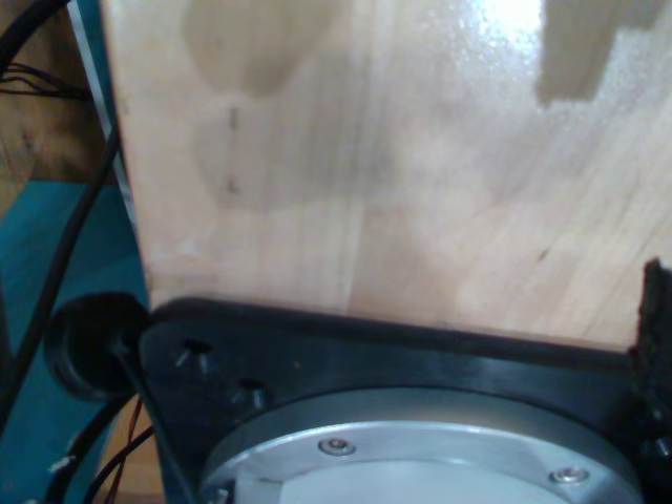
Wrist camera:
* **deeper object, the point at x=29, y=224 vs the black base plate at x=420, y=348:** point at x=29, y=224
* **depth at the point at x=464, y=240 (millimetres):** 114
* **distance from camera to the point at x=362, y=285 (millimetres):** 123
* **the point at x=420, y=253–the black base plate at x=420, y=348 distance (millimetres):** 21
